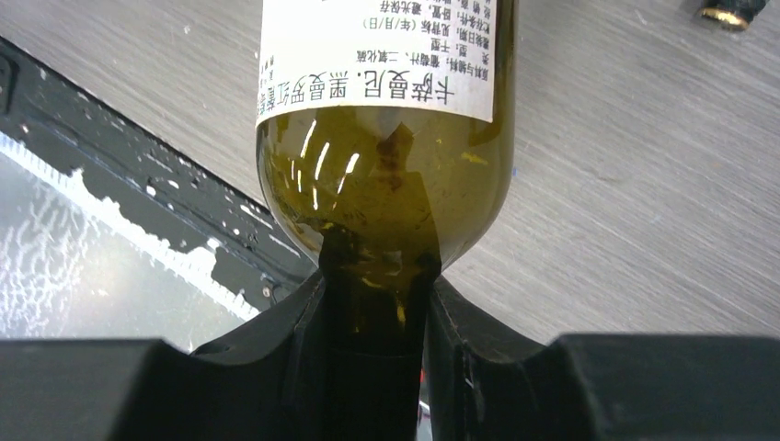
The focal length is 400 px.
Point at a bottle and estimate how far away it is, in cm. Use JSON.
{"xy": [385, 96], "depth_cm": 8.5}
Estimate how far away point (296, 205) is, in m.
0.10
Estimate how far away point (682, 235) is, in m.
0.31
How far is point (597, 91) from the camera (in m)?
0.30
